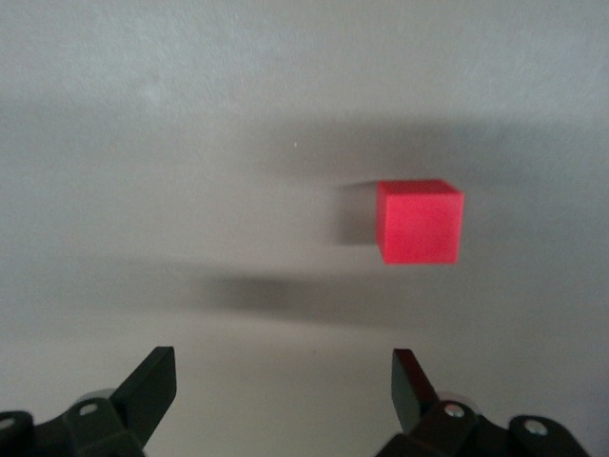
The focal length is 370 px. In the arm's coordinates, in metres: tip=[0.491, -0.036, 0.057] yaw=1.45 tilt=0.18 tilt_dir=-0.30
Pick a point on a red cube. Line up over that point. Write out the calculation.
Red cube: at (420, 213)
Where the gripper would land: (290, 327)
Offset right in the picture ≈ 0.058 m
Offset up in the picture ≈ 0.070 m
Picture right, in the arm's axes = (cos(yaw), sin(yaw)) = (cos(1.45), sin(1.45)) = (0.121, 0.993)
Picture up, in the arm's axes = (-sin(yaw), cos(yaw)) = (-0.993, 0.121)
Move = offset right × picture right + offset up × picture up = 0.058 × (0.121, 0.993) + 0.070 × (-0.993, 0.121) = (-0.062, 0.066) m
New position = tip + move = (0.491, -0.036) + (-0.062, 0.066) = (0.429, 0.030) m
Length of the move = √((-0.062)² + 0.066²) = 0.091 m
Lined up before moving (within 0.02 m)? 0.091 ≥ 0.02, so no
